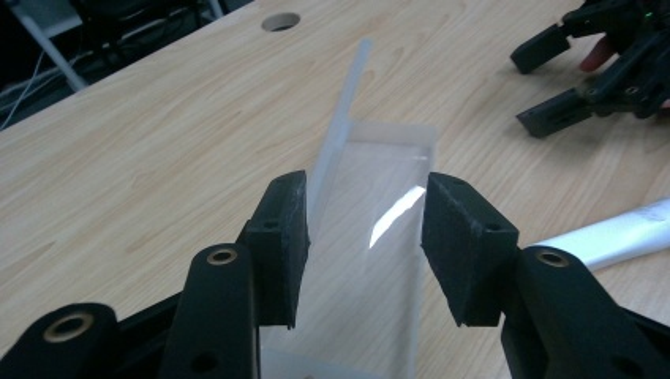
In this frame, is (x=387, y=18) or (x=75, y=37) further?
(x=75, y=37)

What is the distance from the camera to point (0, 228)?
0.871 feet

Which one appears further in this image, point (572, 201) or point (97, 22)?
point (97, 22)

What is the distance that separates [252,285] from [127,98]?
375 mm

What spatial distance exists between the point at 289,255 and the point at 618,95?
0.227 metres

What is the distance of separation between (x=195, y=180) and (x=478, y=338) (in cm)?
22.3

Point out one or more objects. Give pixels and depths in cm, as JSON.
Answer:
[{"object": "box", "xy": [387, 182], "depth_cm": 24.3}]

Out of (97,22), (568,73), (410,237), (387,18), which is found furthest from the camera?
(97,22)

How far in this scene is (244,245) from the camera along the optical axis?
7.6 centimetres

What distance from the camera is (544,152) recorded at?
9.58 inches

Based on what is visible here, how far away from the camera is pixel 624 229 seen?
17.8 centimetres

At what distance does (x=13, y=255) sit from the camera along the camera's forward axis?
0.248 meters

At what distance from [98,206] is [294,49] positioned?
243 millimetres

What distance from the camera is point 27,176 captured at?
11.86 inches

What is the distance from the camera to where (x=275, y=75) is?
348 mm

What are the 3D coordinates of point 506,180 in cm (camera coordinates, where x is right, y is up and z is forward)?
(11.6, 0.6, 23.2)

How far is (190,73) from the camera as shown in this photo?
1.224 feet

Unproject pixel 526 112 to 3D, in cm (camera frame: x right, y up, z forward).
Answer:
(13.4, 5.4, 23.9)
